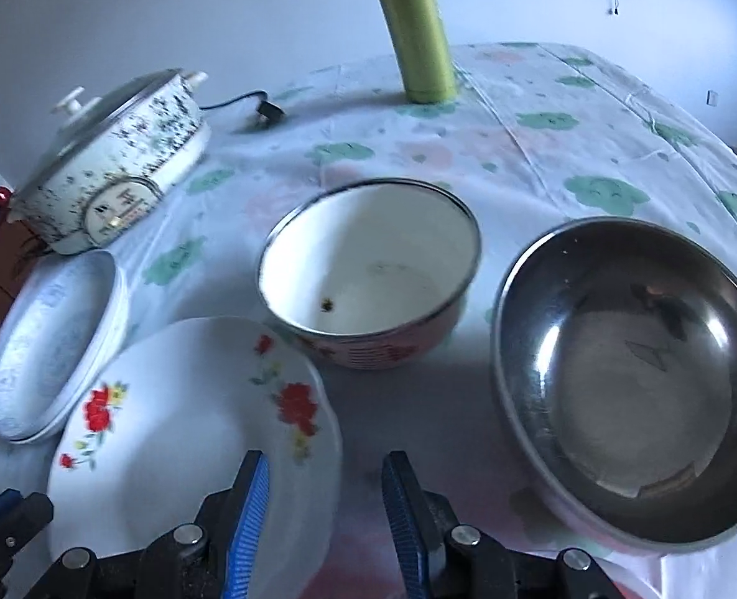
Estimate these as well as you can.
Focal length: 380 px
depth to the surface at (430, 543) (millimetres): 68
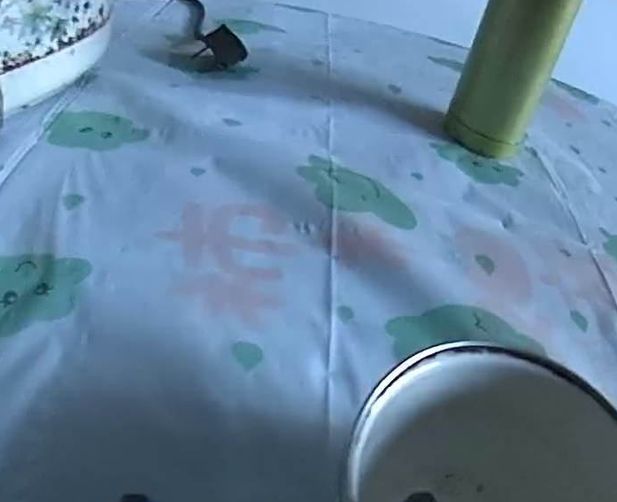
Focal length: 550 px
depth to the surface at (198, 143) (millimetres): 295
